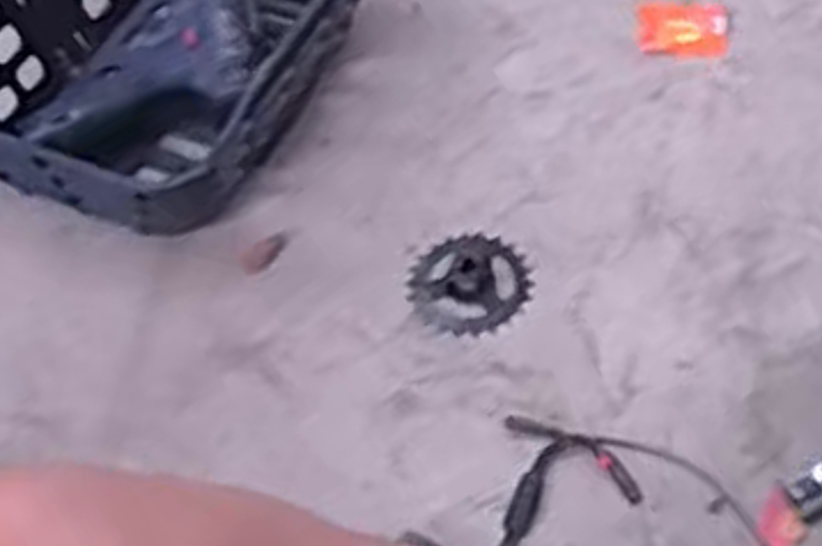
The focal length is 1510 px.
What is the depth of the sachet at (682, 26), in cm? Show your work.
Edge pixels: (635, 30), (729, 30)
Real size ~ 7.7 cm
Apparent size = 729 - 635 = 94 px
Depth = focal length * real size / apparent size = 1510 * 7.7 / 94 = 123.7 cm
